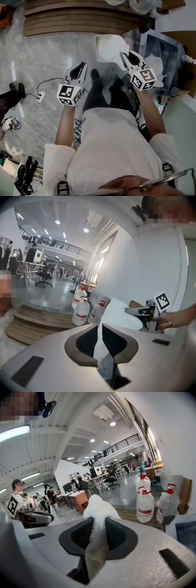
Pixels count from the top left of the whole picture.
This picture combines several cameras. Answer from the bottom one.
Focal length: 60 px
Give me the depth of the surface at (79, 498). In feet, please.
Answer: 6.1ft, roughly.
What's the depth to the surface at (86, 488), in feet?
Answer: The camera is 8.0ft from the surface at (86, 488).
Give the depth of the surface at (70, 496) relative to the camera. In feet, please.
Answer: The depth is 6.6ft.
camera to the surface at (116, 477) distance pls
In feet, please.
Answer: Its depth is about 8.4ft.
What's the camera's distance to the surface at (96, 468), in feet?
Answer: Estimated at 8.9ft.
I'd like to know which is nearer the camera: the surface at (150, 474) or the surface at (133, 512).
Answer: The surface at (133, 512) is closest.
